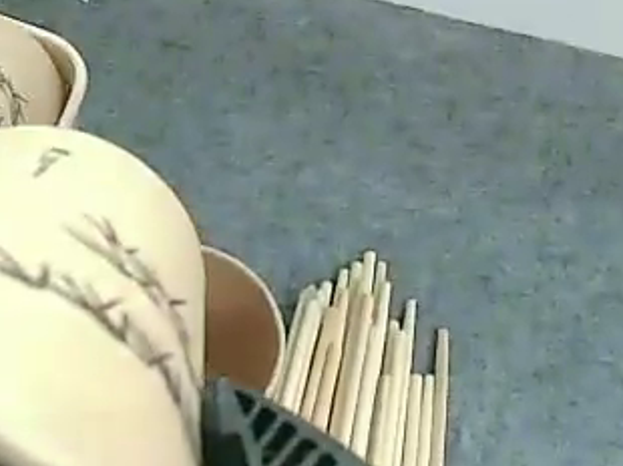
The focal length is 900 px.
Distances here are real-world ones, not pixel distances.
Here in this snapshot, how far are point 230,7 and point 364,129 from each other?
0.102 meters

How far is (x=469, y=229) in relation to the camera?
0.433 metres

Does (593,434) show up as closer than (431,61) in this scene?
Yes

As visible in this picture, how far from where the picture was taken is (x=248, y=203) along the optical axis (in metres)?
0.420

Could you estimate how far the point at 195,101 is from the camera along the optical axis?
0.446m

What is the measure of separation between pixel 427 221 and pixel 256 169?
0.085 m

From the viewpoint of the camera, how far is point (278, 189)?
1.401 feet

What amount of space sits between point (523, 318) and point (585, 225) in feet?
0.212

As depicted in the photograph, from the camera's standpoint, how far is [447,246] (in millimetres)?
427

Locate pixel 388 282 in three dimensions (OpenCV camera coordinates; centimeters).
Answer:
(3.5, 2.2, 41.1)

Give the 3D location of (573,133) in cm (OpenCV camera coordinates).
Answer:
(13.5, -5.1, 47.4)

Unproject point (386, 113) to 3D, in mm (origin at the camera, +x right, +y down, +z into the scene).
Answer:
(38, -61, 461)

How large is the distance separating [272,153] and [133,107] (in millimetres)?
72

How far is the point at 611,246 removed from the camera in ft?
1.452

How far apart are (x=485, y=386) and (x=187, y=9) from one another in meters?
0.245

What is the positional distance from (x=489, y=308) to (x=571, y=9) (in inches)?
7.32

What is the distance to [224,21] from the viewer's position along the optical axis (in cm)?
47.5

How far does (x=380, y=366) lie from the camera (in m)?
0.380

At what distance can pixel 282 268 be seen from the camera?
0.406 m
